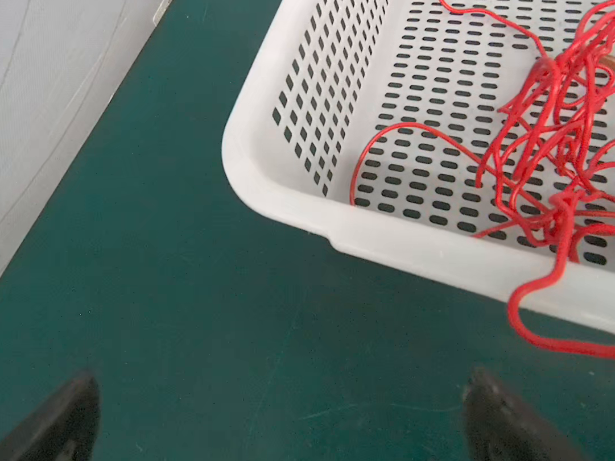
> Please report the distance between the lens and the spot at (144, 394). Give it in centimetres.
About 24.0 cm.
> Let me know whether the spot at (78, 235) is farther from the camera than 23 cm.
Yes.
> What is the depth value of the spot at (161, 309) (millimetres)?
Roughly 258 mm.
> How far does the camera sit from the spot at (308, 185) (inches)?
Close to 8.9 in.
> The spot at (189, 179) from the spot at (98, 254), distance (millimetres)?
Close to 84 mm.
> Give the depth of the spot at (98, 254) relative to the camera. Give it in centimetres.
28.1 cm from the camera.
